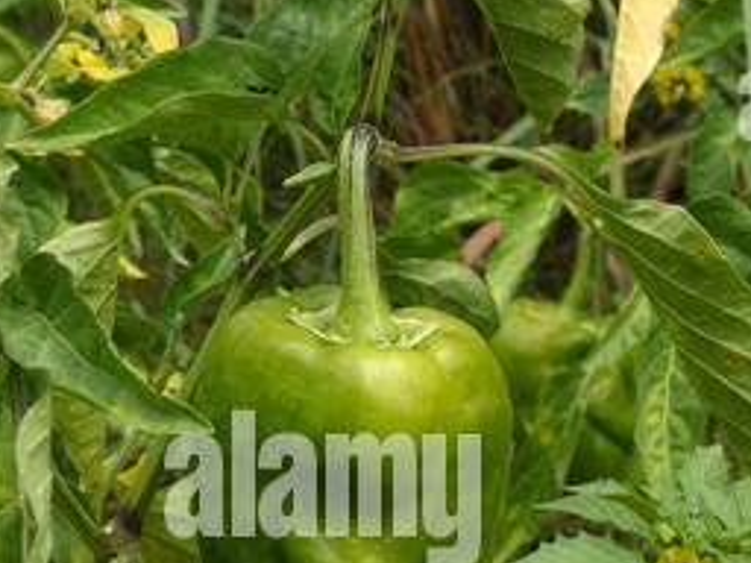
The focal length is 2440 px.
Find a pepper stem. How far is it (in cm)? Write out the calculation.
Pixel: (359, 244)
Endpoints: (356, 127), (365, 341)
Size in pixels = √((365 − 356)² + (341 − 127)²) = 214 px
Real size ≈ 5.0 cm
Distance from the camera = focal length × real size ÷ size in pixels = 2440 × 5.0 ÷ 214 = 57.0 cm
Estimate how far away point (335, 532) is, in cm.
56.8
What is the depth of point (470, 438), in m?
0.568
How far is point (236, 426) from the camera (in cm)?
56.2
